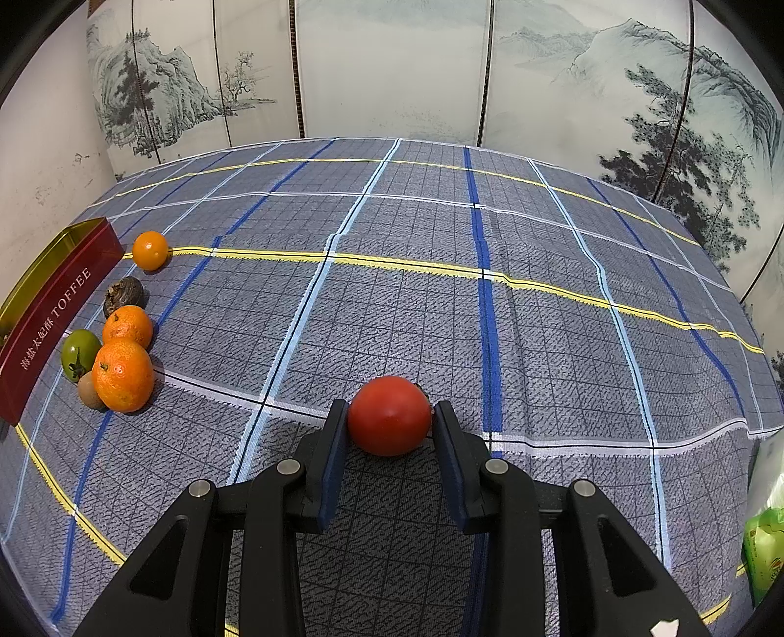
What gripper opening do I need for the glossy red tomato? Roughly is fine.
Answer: 0.03 m
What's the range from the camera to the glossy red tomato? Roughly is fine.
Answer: 0.10 m
